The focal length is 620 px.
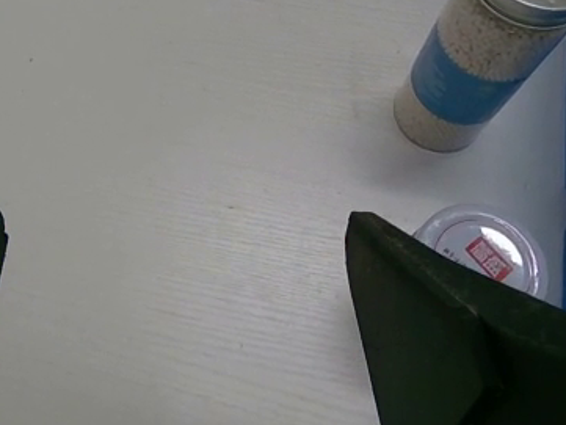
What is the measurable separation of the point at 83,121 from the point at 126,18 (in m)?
0.091

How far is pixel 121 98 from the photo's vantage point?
0.416 metres

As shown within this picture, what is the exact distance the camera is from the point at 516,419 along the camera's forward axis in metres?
0.076

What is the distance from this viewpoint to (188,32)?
44.0cm

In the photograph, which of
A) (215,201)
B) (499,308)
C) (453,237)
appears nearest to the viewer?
(499,308)

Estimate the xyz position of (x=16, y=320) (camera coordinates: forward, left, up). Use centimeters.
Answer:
(35.9, 16.0, -6.6)

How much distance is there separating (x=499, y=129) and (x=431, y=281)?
36.3cm

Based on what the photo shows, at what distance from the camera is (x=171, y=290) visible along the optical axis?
37.6 centimetres

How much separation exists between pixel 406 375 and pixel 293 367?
26.3 cm

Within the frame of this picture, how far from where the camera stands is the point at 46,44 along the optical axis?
1.392 feet

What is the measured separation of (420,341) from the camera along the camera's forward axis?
0.346 feet

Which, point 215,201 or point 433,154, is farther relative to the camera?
point 433,154

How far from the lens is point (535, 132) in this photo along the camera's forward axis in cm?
44.0

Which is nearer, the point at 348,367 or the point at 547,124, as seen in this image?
the point at 348,367

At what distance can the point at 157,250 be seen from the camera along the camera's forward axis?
1.256 ft

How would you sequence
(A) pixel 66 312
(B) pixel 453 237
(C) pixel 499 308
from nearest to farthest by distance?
(C) pixel 499 308, (B) pixel 453 237, (A) pixel 66 312

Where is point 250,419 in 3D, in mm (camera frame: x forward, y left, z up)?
(357, 20, -115)

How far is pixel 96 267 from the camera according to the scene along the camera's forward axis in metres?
0.375

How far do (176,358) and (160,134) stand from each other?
0.147 meters

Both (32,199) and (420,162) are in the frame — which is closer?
(32,199)

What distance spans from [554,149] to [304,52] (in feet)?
0.588

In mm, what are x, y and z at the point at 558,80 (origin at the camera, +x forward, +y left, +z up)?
(456, -193, 94)

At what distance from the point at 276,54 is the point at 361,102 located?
70 mm
